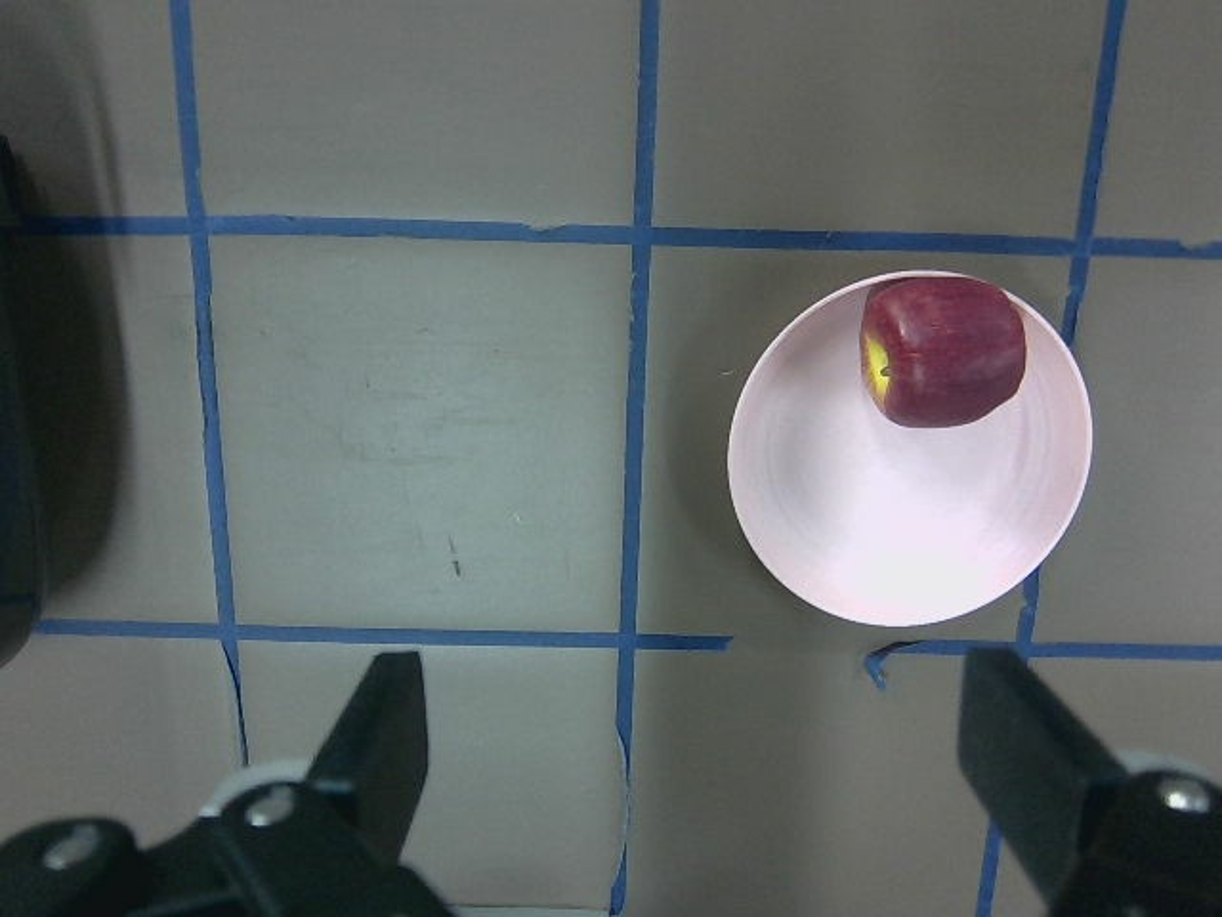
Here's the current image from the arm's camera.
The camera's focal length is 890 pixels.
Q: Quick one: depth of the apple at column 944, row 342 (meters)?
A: 0.416 meters
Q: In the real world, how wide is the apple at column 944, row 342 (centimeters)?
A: 7.7 centimeters
